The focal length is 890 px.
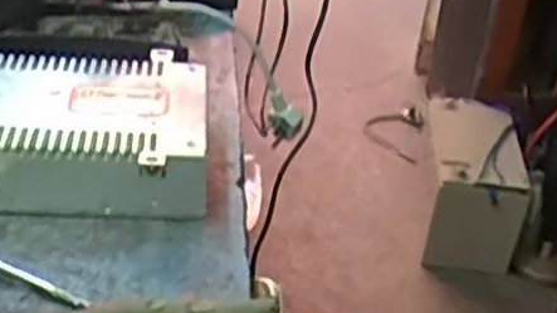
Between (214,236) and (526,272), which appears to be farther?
(526,272)

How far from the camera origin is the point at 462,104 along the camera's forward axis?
76.35 inches

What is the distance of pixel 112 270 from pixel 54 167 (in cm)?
7.2

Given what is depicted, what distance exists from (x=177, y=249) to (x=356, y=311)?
3.815ft

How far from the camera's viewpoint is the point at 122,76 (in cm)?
59.4

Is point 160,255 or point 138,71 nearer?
point 160,255

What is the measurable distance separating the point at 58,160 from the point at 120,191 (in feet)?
0.137

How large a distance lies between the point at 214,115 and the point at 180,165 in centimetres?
13.9

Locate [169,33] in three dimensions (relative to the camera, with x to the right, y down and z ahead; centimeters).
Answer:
(-9.3, -10.5, 75.3)

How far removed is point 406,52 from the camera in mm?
2561

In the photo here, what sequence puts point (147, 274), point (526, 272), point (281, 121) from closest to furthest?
point (147, 274), point (281, 121), point (526, 272)

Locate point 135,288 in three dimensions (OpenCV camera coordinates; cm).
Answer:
(-8.1, 7.4, 49.5)

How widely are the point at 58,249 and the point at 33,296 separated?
43 millimetres

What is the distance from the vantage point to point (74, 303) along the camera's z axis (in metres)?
0.475

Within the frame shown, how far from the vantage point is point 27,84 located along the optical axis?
22.63 inches

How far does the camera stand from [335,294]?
5.375ft

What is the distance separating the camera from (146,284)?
49.9 cm

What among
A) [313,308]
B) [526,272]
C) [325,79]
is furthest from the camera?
[325,79]

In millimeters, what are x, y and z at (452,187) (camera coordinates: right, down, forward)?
(328, 60, 1695)

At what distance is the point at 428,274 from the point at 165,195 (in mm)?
1252

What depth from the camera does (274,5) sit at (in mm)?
1022

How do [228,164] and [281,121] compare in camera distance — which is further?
[281,121]

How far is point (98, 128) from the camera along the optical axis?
53.4cm
